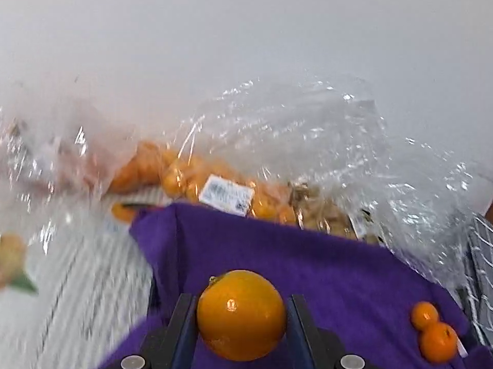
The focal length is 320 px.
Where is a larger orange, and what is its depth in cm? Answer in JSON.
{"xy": [241, 314], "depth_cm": 10.8}
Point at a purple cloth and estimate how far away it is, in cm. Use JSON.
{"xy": [359, 291], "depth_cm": 32.2}
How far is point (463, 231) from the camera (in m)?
0.359
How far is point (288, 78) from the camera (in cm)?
41.4
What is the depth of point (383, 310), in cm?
30.5
